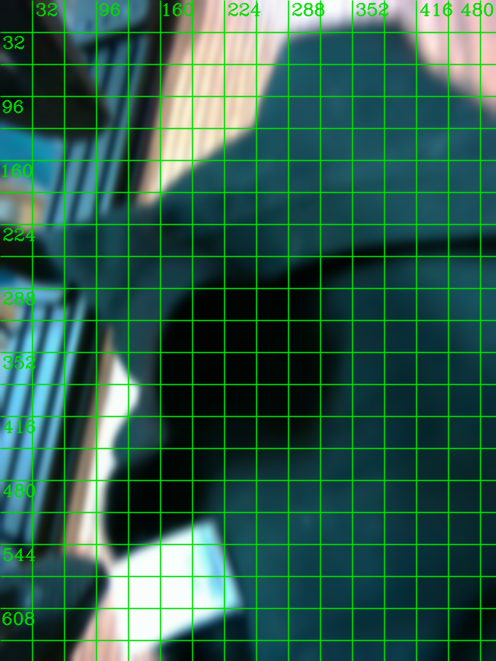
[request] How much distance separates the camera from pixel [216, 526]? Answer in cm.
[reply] 14.9 centimetres.
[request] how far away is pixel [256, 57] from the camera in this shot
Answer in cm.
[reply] 25.7 centimetres.
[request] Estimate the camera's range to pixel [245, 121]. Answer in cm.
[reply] 24.8 centimetres.
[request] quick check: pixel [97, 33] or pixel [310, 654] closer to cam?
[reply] Pixel [310, 654].
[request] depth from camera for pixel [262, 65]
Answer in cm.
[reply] 25.3 centimetres.
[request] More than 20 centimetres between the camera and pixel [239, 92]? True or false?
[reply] True.
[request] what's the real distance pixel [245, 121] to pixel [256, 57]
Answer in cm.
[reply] 4.2 centimetres.
